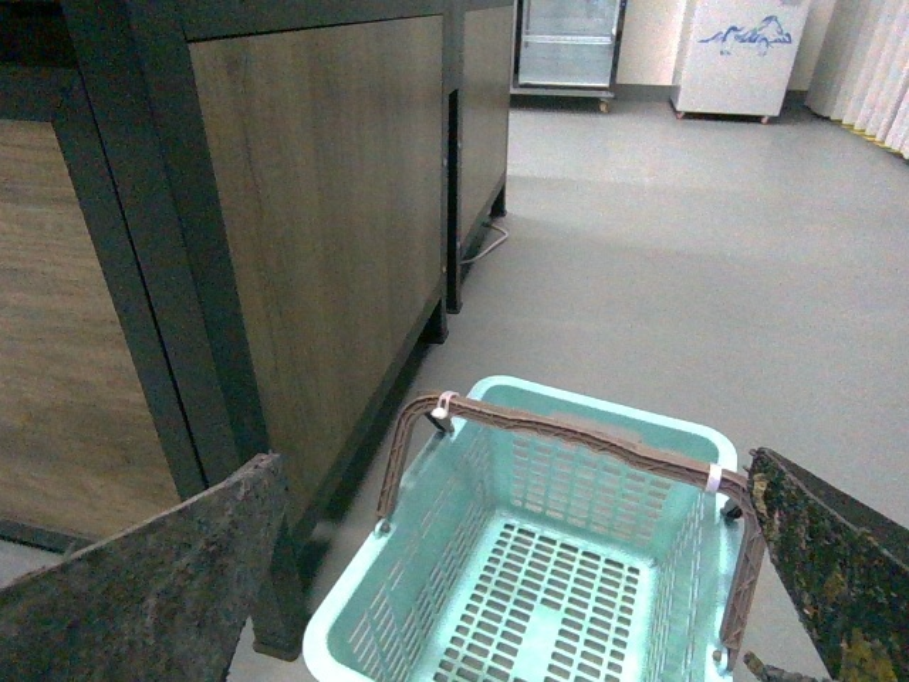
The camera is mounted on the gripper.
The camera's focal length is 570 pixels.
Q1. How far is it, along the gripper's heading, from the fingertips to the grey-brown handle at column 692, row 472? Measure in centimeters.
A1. 21.8 cm

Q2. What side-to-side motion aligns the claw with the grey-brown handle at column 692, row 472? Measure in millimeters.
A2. 156 mm right

